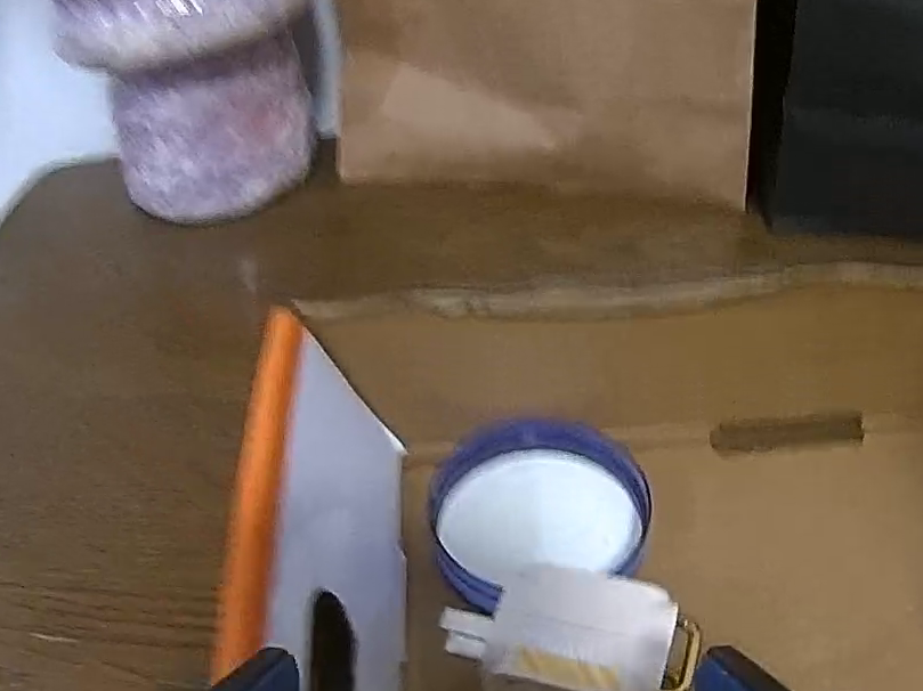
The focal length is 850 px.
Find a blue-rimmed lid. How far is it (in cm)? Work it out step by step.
Pixel: (536, 506)
Endpoints: (431, 533), (643, 477)
Size in the image = sqrt((643 - 431)**2 + (533 - 477)**2) = 219 px
True size ~ 6.7 cm
Distance = focal length * true size / size in the image = 850 * 6.7 / 219 = 26.0 cm
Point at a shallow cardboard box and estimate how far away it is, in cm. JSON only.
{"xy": [822, 602], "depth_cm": 24.1}
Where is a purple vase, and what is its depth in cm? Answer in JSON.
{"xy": [184, 33], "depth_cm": 31.7}
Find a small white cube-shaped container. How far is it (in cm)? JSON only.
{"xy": [576, 661], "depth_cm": 18.9}
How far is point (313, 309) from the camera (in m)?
0.24
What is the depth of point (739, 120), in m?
0.36
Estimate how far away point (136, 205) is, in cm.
41.2
